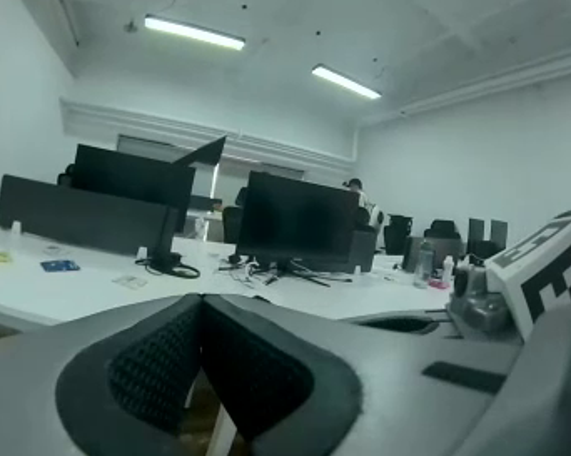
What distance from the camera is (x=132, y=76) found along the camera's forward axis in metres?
2.931

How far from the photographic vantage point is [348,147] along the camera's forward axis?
15.793 feet

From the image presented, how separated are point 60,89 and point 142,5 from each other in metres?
1.728

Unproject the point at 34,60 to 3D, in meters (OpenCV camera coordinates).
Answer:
(-2.559, -1.696, 1.367)

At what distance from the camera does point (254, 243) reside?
1.105 m

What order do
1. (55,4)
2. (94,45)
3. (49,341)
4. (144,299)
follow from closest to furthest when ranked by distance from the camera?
(49,341) < (144,299) < (55,4) < (94,45)

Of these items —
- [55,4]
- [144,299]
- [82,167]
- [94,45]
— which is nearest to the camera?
[144,299]

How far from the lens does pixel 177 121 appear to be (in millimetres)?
3183

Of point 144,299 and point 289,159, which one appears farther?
point 289,159

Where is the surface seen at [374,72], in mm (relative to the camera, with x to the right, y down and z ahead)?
(1596, -2383, 3713)

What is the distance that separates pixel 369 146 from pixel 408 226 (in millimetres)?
1742

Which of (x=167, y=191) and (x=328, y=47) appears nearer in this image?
(x=167, y=191)

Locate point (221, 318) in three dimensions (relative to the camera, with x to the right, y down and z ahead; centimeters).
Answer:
(-2.4, 3.7, 10.0)

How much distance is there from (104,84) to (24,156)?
1842 mm

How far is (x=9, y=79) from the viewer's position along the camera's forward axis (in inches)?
42.40

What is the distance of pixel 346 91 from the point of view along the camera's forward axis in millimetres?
4340

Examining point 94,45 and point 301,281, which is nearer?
point 301,281

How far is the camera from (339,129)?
4.691 metres

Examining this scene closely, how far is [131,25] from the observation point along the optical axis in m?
1.978

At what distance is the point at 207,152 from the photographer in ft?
3.062

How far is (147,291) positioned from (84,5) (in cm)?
405.7

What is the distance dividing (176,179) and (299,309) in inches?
32.53
